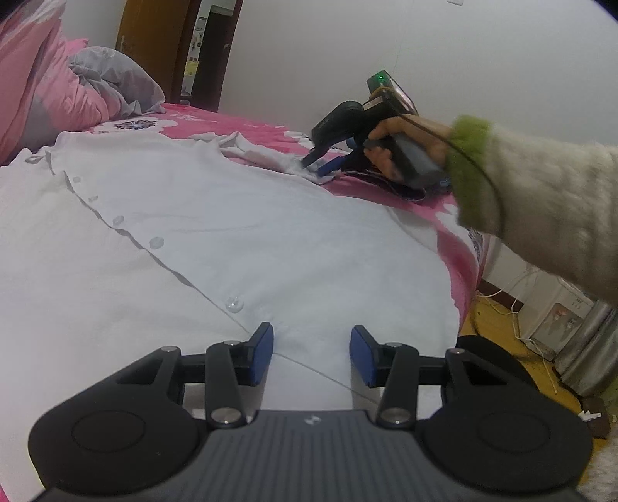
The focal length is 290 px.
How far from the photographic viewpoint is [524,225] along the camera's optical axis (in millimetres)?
216

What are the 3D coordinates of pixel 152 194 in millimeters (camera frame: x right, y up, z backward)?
(-169, 73, -266)

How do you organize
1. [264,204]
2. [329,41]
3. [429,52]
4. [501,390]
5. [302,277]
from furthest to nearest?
[329,41]
[429,52]
[264,204]
[302,277]
[501,390]

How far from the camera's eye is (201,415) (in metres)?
0.110

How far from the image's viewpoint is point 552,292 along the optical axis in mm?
963

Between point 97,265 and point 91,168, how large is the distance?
0.800 feet

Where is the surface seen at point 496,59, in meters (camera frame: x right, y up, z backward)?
(0.835, 0.930, -0.862)

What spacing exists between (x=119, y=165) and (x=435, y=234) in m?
0.433

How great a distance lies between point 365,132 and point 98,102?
684 mm

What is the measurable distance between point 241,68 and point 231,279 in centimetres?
201.2

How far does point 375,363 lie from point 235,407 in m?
0.058

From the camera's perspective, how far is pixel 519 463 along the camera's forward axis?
3.6 cm

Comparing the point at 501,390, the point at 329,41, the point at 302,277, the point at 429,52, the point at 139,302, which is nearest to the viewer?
the point at 501,390

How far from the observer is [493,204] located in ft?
0.769

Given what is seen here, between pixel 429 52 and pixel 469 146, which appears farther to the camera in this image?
pixel 429 52

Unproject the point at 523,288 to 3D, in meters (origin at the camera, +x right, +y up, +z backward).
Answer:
(1.091, -0.125, -1.205)

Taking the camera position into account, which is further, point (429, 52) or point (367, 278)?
point (429, 52)

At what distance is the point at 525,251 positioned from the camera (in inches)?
9.01

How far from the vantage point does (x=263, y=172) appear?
377 mm

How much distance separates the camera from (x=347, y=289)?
212 millimetres

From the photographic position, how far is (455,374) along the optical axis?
0.248 ft

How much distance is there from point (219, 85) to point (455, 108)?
168.5cm
